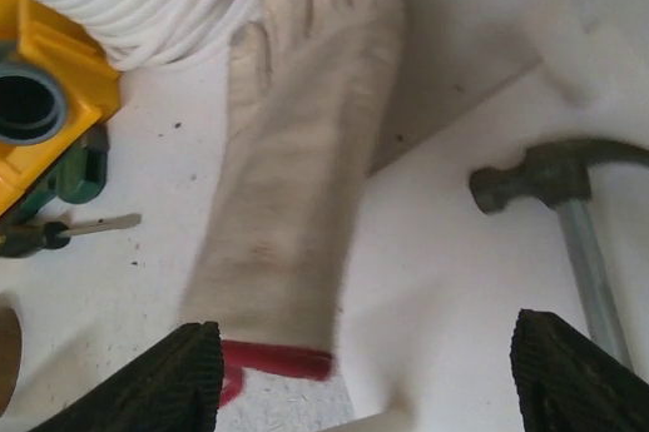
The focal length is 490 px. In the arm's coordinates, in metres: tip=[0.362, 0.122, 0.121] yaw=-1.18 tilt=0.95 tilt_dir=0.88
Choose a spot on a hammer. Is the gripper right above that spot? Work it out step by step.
Hammer: at (550, 174)
Spot straight below the gripper: (523, 338)
Gap right in the picture ~ 0.023 m
Gap up in the picture ~ 0.051 m
Picture right, in the arm's axes = (cos(yaw), sin(yaw)) = (cos(-1.18), sin(-1.18)) = (0.381, -0.925)
Picture up, in the arm's axes = (-sin(yaw), cos(yaw)) = (0.925, 0.381)
Move = gap right * picture right + gap up * picture up = 0.023 * (0.381, -0.925) + 0.051 * (0.925, 0.381) = (0.056, -0.002) m
New position = tip + move = (0.362, 0.122) + (0.056, -0.002) = (0.418, 0.120) m
Distance to move = sqrt(0.056**2 + (-0.002)**2) = 0.056 m
Lined up (within 0.02 m)? 0.056 >= 0.02, so no
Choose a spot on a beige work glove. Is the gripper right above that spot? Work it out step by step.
Beige work glove: at (311, 74)
Spot straight below the gripper: (523, 338)
Gap right in the picture ~ -0.053 m
Gap up in the picture ~ 0.099 m
Picture right, in the arm's axes = (cos(yaw), sin(yaw)) = (cos(-1.18), sin(-1.18)) = (0.381, -0.925)
Picture up, in the arm's axes = (-sin(yaw), cos(yaw)) = (0.925, 0.381)
Move = gap right * picture right + gap up * picture up = -0.053 * (0.381, -0.925) + 0.099 * (0.925, 0.381) = (0.071, 0.087) m
New position = tip + move = (0.362, 0.122) + (0.071, 0.087) = (0.433, 0.209) m
Distance to move = sqrt(0.071**2 + 0.087**2) = 0.112 m
Lined up (within 0.02 m)? 0.112 >= 0.02, so no
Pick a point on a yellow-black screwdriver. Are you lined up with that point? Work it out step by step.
Yellow-black screwdriver: at (24, 239)
Spot straight below the gripper: (523, 338)
Gap right in the picture ~ -0.389 m
Gap up in the picture ~ 0.076 m
Picture right, in the arm's axes = (cos(yaw), sin(yaw)) = (cos(-1.18), sin(-1.18)) = (0.381, -0.925)
Picture up, in the arm's axes = (-sin(yaw), cos(yaw)) = (0.925, 0.381)
Move = gap right * picture right + gap up * picture up = -0.389 * (0.381, -0.925) + 0.076 * (0.925, 0.381) = (-0.078, 0.389) m
New position = tip + move = (0.362, 0.122) + (-0.078, 0.389) = (0.284, 0.511) m
Distance to move = sqrt((-0.078)**2 + 0.389**2) = 0.397 m
Lined up (within 0.02 m)? 0.397 >= 0.02, so no
